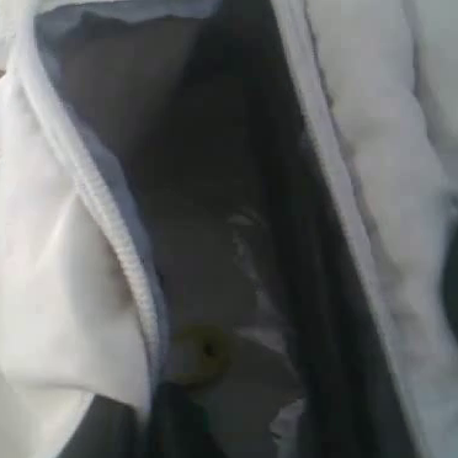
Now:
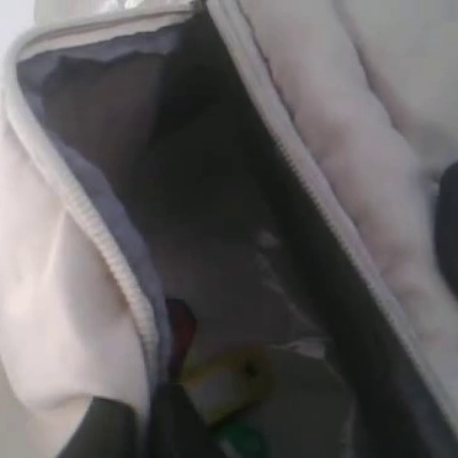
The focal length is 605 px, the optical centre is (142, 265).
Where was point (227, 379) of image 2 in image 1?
[184, 352]
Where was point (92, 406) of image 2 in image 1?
on the gripper
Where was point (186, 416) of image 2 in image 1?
on the gripper
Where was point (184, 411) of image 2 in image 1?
on the gripper
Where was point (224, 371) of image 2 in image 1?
[183, 343]
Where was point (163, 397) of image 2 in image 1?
on the gripper
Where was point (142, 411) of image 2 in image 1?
on the gripper
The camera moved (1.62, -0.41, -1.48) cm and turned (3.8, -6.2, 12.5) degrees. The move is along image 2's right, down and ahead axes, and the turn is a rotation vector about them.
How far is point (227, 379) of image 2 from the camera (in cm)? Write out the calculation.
Same point in image 1: (184, 352)
Lens distortion: small
With the camera's turn undone = (184, 352) rotated by (-3.8, 6.2, -12.5) degrees = (274, 376)
Parallax in x = 274 - 227 = 47 px
Pixels from centre = 274 - 142 = 132 px
Depth = (focal length × move right - pixels from centre × move ahead) / parallax = (605 × 1.62 - 132 × (-1.48)) / 47 = (980.1 - (-195.36)) / 47 = 1175.46 / 47 = 25.0 cm
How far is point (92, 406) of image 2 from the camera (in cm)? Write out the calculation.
Same point in image 1: it moves with the camera, so can't triangulate
Estimated depth ≈ 10.4 cm
